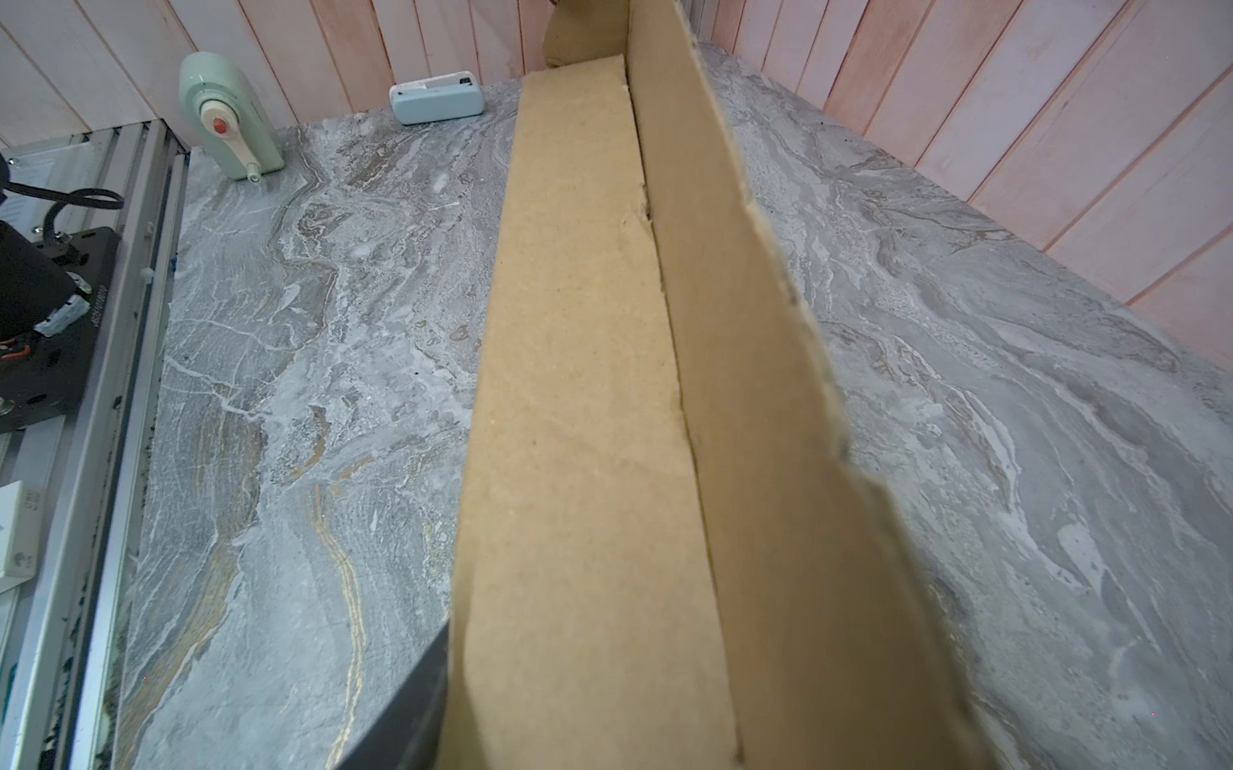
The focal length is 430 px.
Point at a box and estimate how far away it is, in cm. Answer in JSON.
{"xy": [695, 616], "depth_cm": 6.7}
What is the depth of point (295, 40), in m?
0.525
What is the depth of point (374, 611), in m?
0.228
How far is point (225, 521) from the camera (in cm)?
25.4
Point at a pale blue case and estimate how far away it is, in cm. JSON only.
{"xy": [443, 97], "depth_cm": 50.1}
